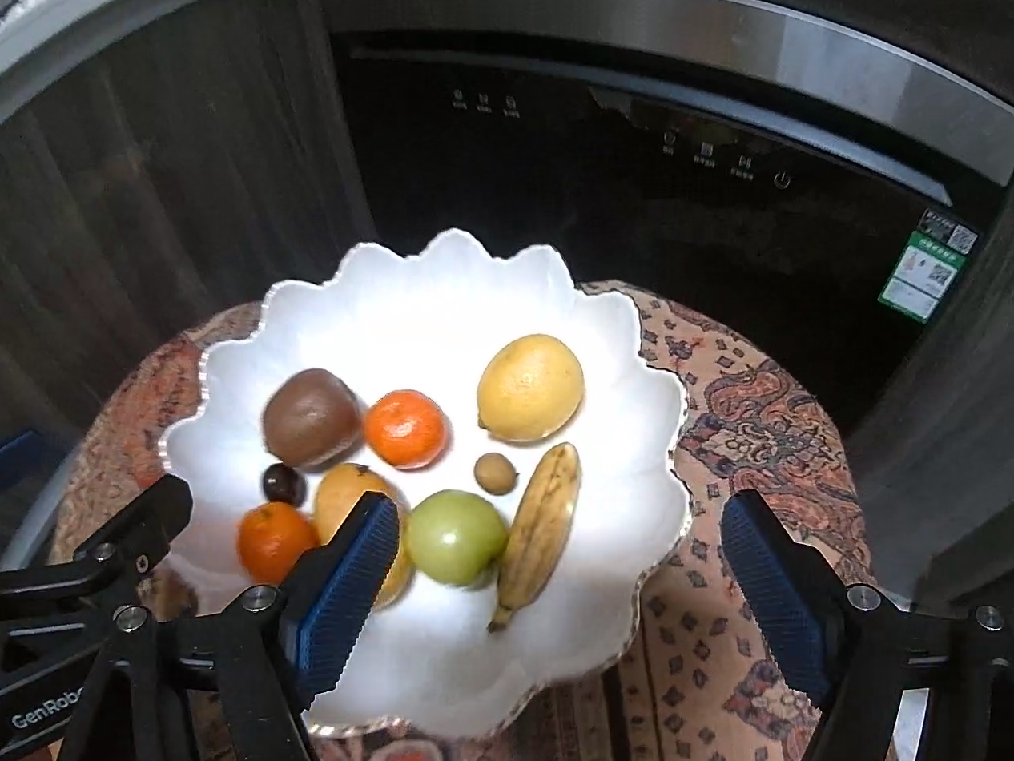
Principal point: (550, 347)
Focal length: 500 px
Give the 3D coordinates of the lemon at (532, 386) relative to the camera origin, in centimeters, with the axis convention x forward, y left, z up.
(25.4, 1.3, -1.3)
